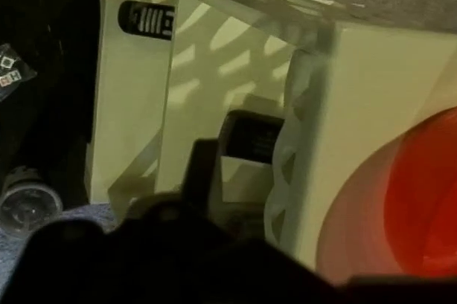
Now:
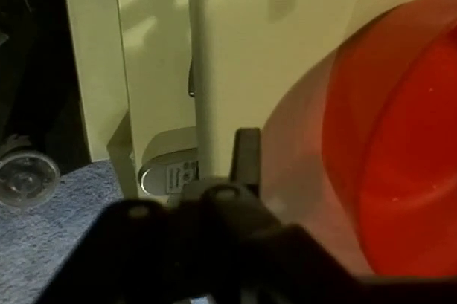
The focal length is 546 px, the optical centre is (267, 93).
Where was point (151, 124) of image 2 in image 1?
[175, 174]
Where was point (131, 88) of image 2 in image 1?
[165, 139]
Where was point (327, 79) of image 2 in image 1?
[395, 154]
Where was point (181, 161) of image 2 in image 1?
hidden
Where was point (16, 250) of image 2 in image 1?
out of view
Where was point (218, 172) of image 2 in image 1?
[306, 213]
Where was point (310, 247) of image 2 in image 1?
on the gripper
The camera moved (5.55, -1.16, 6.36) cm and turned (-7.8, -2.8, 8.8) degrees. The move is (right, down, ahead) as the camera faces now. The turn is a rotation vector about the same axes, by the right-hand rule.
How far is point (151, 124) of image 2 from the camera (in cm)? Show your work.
Same point in image 1: (175, 174)
Lens distortion: small
Corrected for the turn = (175, 174) rotated by (7.8, 2.8, -8.8) degrees = (211, 110)
Shift in x = 211 − 151 = 60 px
Pixels from centre = 211 − 267 = -56 px
Depth = (focal length × move right − pixels from centre × move ahead) / shift = (546 × 5.55 − (-56) × 6.36) / 60 = (3030.3 − (-356.16)) / 60 = 3386.46 / 60 = 56.4 cm
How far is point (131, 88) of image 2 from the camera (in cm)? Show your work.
Same point in image 1: (165, 139)
Lens distortion: small
Corrected for the turn = (165, 139) rotated by (7.8, 2.8, -8.8) degrees = (195, 78)
Shift in x = 195 − 131 = 64 px
Pixels from centre = 195 − 267 = -72 px
Depth = (focal length × move right − pixels from centre × move ahead) / shift = (546 × 5.55 − (-72) × 6.36) / 64 = (3030.3 − (-457.92)) / 64 = 3488.22 / 64 = 54.5 cm
